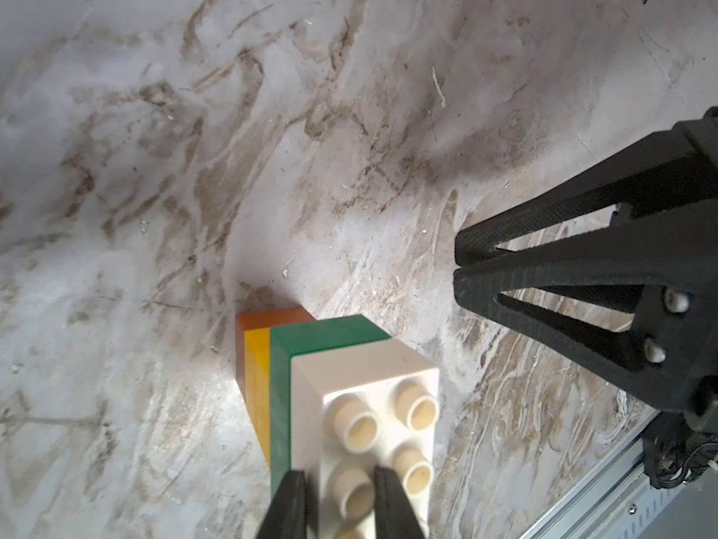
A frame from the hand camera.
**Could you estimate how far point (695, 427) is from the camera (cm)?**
12.9 centimetres

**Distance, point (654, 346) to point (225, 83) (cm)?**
16.8 centimetres

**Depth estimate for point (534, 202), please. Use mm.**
149 millimetres

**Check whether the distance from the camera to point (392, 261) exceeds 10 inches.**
No

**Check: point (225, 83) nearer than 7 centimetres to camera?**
No

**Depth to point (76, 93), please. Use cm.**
12.8 centimetres

